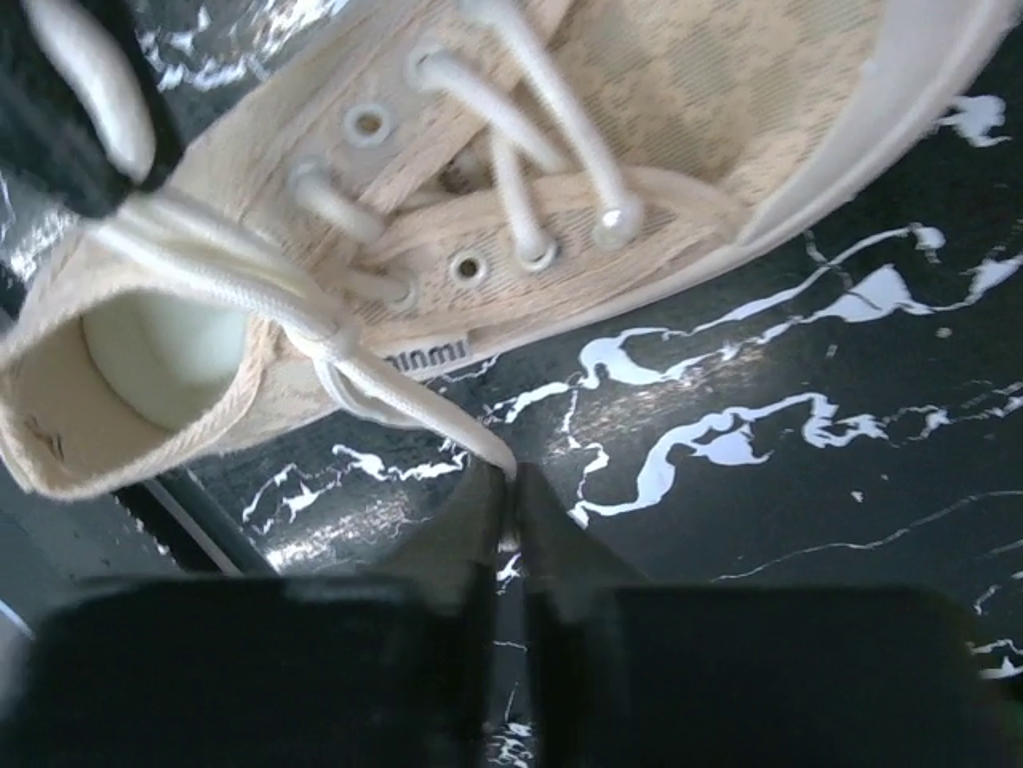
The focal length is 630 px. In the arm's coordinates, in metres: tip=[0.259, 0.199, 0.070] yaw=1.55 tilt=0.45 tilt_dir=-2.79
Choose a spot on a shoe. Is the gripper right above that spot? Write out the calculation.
Shoe: at (470, 180)
Where the gripper would land: (545, 368)
Gap right in the picture ≈ -0.008 m
Gap up in the picture ≈ 0.066 m
Picture right, in the arm's axes = (cos(yaw), sin(yaw)) = (cos(1.55), sin(1.55)) = (0.021, 1.000)
Picture up, in the arm's axes = (-sin(yaw), cos(yaw)) = (-1.000, 0.021)
Move = gap right × picture right + gap up × picture up = -0.008 × (0.021, 1.000) + 0.066 × (-1.000, 0.021) = (-0.066, -0.007) m
Target = tip + move = (0.259, 0.199) + (-0.066, -0.007) = (0.193, 0.192) m
Distance to move = √((-0.066)² + (-0.007)²) = 0.066 m
Lined up (within 0.02 m)? 0.066 ≥ 0.02, so no
